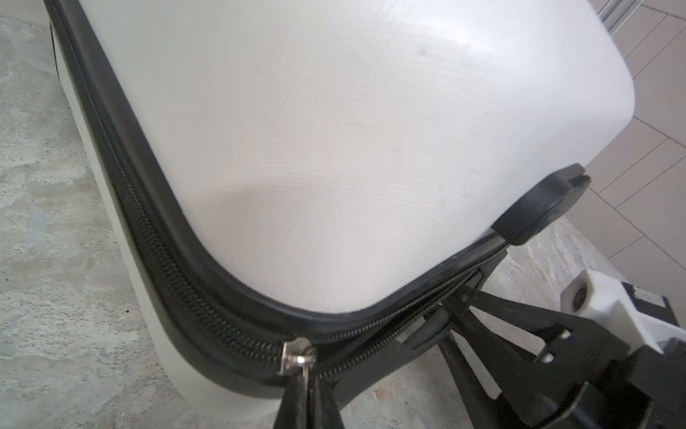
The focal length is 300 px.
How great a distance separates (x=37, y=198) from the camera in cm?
19.8

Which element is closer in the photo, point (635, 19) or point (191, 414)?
point (191, 414)

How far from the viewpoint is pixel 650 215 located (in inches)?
24.80

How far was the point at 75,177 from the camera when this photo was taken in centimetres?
22.3

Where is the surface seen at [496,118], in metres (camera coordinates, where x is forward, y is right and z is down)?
(0.071, 0.032, -0.019)

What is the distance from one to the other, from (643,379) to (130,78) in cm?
23.1

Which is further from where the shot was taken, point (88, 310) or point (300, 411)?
point (88, 310)

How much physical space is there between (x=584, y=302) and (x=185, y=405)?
0.842ft

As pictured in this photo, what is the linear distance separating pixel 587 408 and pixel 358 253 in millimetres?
145

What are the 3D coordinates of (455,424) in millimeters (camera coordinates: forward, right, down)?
(233, 80, 144)

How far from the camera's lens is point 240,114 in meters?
0.064

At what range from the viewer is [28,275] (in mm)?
165

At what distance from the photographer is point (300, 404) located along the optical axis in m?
0.074

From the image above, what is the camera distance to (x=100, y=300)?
174mm

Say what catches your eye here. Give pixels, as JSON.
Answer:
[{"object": "black zipper band", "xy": [146, 212]}]

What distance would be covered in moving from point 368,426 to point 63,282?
0.714ft

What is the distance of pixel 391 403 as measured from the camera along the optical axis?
220 mm

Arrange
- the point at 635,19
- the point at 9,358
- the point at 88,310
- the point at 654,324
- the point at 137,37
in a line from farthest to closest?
the point at 635,19 > the point at 654,324 > the point at 88,310 > the point at 9,358 > the point at 137,37
